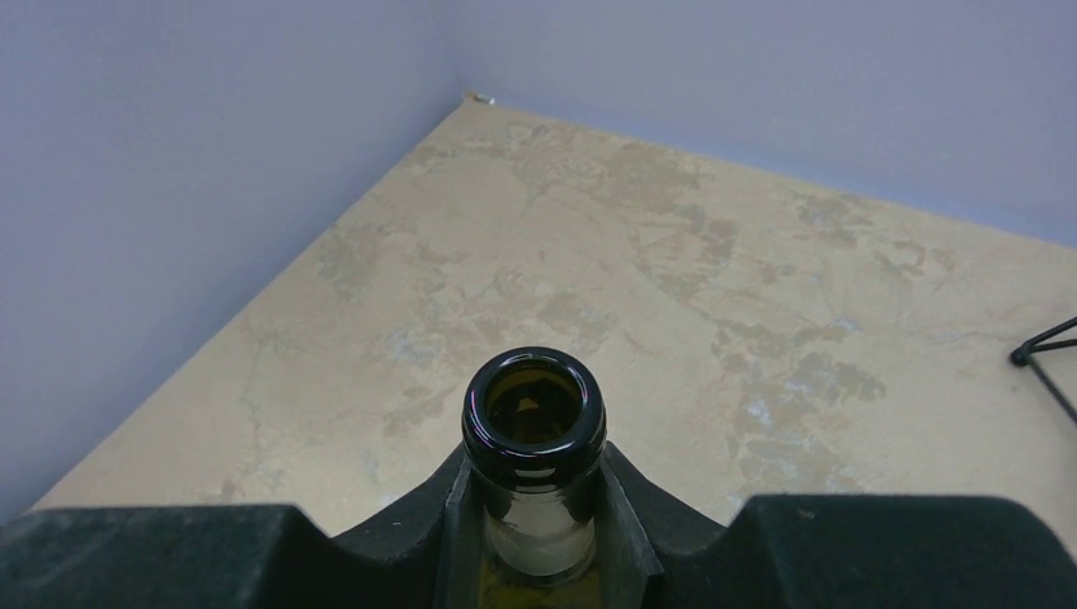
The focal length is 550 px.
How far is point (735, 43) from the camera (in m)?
0.487
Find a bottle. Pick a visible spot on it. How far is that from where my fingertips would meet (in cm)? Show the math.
Where the fingertips would meet: pixel (539, 447), depth ≈ 14.6 cm
Bottle: pixel (532, 400), depth ≈ 11.8 cm
Forward = object depth - fingertip depth = 11.8 - 14.6 = -2.8 cm
Right of the fingertips ≈ -0.1 cm
Down from the fingertips ≈ -1.7 cm
Straight-line distance = √(forward² + right² + down²) = √((-2.8)² + (-0.1)² + (-1.7)²) = 3.3 cm
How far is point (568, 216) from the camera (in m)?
0.581
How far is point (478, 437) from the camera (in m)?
0.104
